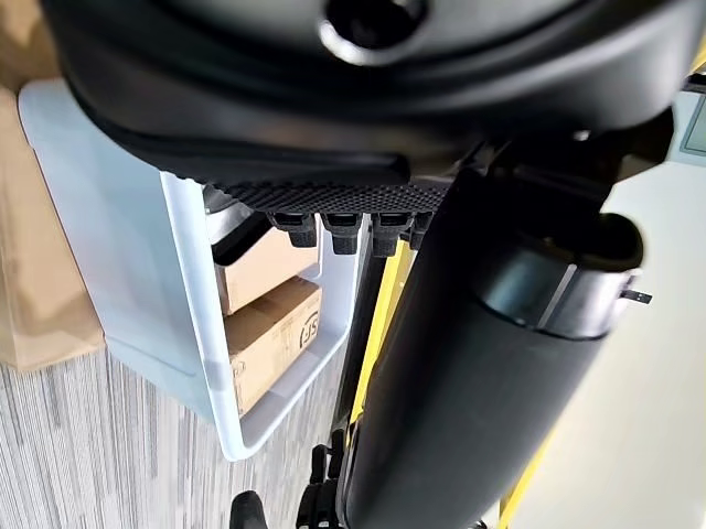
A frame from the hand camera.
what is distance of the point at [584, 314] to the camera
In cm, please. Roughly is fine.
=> That's 5 cm.
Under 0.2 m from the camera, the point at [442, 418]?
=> Yes.
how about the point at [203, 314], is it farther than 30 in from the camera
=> No.
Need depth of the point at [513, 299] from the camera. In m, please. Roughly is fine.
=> The camera is 0.05 m from the point at [513, 299].
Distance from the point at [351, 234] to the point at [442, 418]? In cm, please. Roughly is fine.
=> 10 cm
